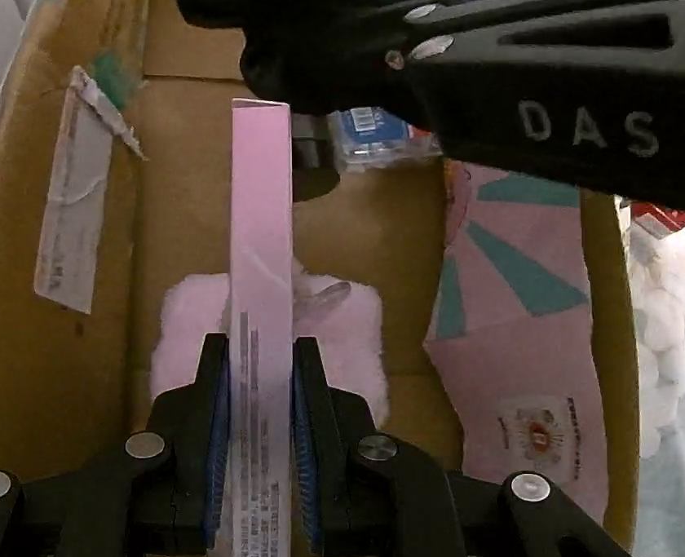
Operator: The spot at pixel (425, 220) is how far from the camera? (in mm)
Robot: 245 millimeters
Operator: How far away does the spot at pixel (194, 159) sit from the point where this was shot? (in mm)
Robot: 225 millimeters
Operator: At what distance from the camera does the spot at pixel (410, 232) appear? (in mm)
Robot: 242 millimeters
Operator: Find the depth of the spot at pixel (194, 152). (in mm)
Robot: 226 millimeters
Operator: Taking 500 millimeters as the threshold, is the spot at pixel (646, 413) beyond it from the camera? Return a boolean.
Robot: false
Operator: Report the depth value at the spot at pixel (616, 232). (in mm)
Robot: 156 millimeters
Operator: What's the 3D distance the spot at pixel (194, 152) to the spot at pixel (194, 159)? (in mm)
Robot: 4 millimeters
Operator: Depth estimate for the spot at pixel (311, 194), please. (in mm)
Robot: 230 millimeters
